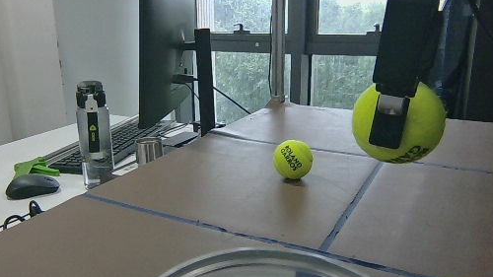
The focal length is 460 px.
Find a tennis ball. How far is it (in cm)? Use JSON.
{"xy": [293, 160], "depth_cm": 76.2}
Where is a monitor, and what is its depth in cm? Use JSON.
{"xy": [168, 32], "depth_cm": 108.4}
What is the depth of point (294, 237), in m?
0.592
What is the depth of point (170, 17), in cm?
109.1
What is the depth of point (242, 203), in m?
0.698
